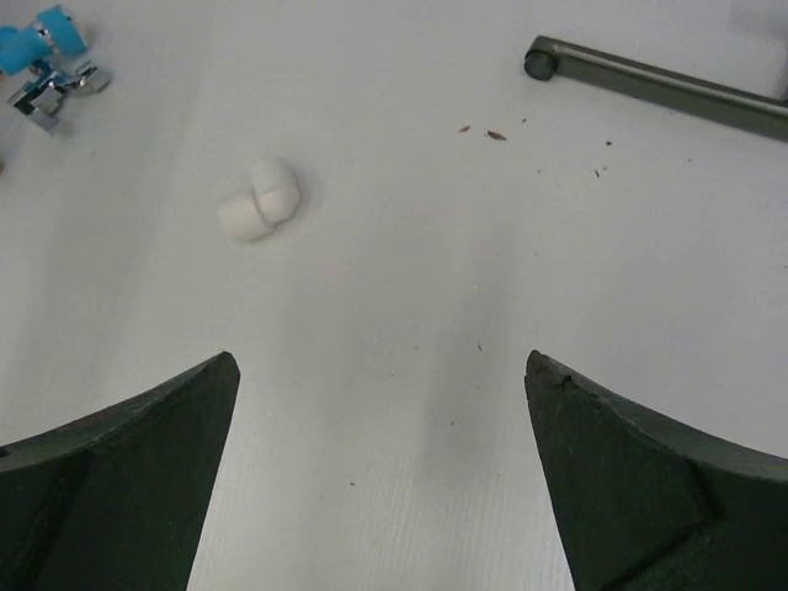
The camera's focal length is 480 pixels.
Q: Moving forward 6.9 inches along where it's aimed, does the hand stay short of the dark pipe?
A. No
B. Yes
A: B.
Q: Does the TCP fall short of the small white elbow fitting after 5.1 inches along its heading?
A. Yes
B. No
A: A.
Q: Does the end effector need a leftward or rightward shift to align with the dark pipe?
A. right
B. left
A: A.
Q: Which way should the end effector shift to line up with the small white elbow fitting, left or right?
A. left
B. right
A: A.
